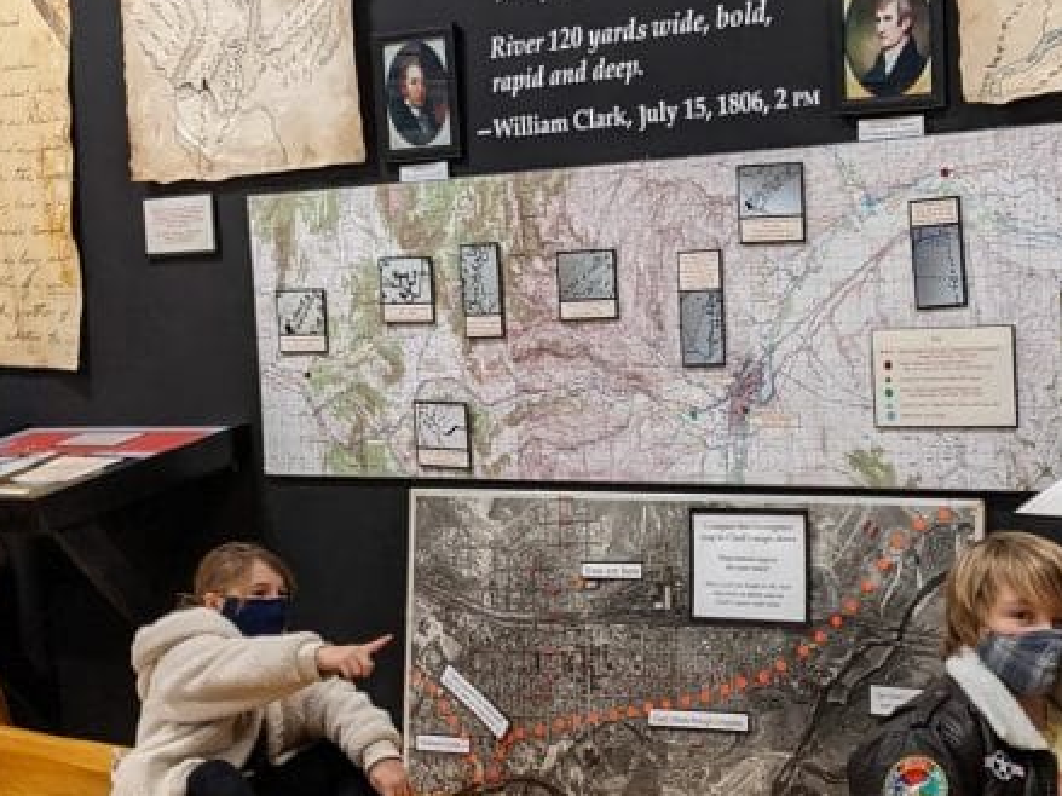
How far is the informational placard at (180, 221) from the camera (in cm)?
451.2
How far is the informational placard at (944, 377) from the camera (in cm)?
346.7
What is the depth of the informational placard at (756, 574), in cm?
368.6
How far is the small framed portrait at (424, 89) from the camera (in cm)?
409.0
